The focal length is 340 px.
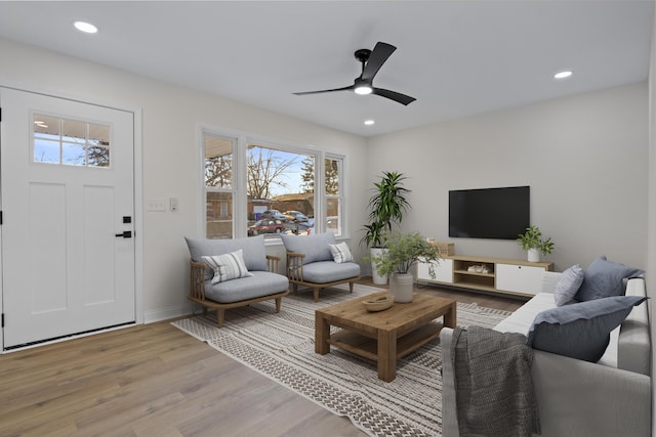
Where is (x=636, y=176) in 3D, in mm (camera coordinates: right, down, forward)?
(3526, -481, 3889)

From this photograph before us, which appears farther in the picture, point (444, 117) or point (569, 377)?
point (444, 117)

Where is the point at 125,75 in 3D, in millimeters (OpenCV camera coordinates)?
(-2086, -1479, 3500)

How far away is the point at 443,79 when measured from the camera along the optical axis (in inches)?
147

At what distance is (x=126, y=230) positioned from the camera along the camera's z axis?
11.5 ft

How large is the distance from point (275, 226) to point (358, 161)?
216 cm

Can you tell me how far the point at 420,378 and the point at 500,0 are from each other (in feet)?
8.86

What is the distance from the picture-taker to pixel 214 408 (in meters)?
2.03

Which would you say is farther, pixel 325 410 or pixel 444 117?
pixel 444 117

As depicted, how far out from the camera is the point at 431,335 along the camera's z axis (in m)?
2.89

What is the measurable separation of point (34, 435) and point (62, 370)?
85 cm

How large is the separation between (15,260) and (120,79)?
6.38 ft

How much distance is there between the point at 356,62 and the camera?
3324mm

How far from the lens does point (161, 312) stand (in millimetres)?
3734

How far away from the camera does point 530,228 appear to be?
4.55 meters

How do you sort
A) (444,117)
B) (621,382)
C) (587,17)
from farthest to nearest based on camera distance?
1. (444,117)
2. (587,17)
3. (621,382)

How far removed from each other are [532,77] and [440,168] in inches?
79.2

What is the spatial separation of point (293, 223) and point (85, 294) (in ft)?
9.41

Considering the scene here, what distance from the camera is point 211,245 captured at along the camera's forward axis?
12.6 feet

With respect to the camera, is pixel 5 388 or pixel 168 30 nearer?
pixel 5 388

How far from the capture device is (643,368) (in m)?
1.32

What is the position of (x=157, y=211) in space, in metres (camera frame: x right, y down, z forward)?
(-1.86, -0.08, 3.71)

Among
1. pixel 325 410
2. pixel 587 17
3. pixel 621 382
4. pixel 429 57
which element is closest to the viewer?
pixel 621 382
